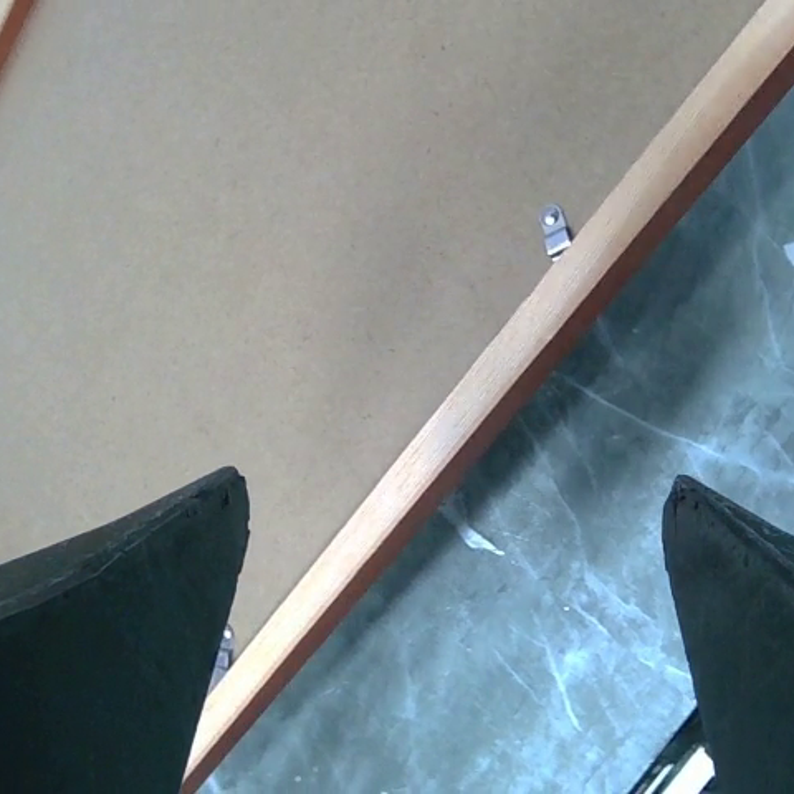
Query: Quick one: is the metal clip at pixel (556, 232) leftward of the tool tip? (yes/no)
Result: No.
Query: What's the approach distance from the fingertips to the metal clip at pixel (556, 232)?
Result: 9.1 cm.
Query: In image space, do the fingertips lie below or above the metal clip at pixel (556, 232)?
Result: Below.
